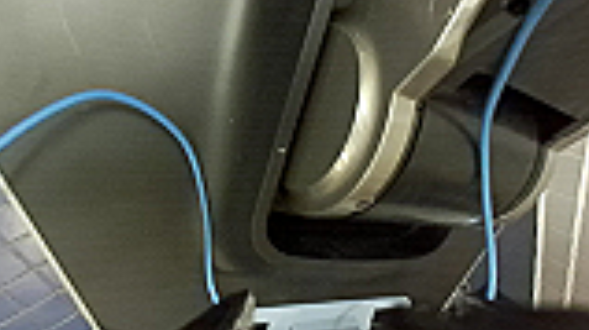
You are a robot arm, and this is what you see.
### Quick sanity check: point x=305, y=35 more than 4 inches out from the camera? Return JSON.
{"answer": true}

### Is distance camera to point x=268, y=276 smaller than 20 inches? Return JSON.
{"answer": true}

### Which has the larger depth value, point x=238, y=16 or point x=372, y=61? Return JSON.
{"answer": "point x=238, y=16"}

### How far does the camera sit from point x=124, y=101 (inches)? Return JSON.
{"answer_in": 6.4}

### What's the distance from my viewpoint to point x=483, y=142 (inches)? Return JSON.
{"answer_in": 7.5}

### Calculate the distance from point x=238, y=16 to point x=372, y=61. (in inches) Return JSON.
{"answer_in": 3.5}

